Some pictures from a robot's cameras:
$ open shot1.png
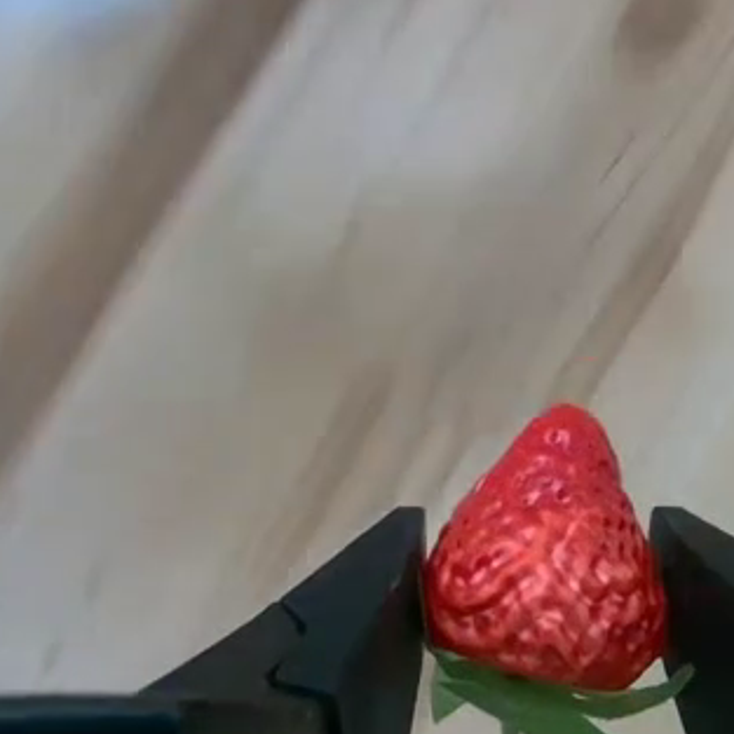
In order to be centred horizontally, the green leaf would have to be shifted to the left.
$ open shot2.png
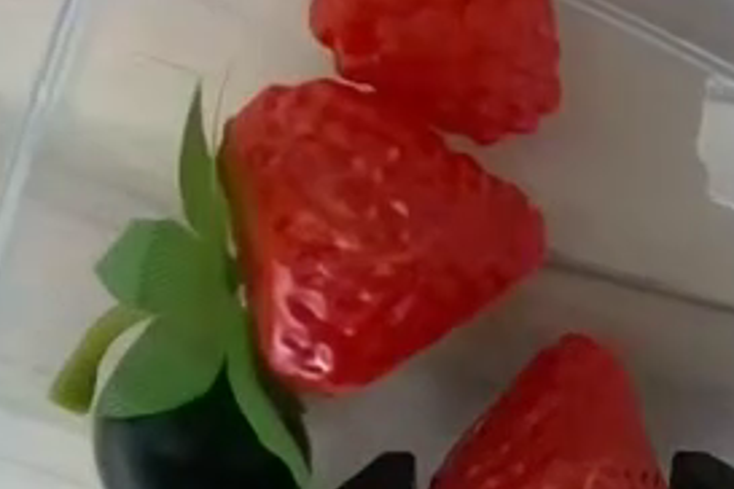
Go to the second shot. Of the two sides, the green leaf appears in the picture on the left.
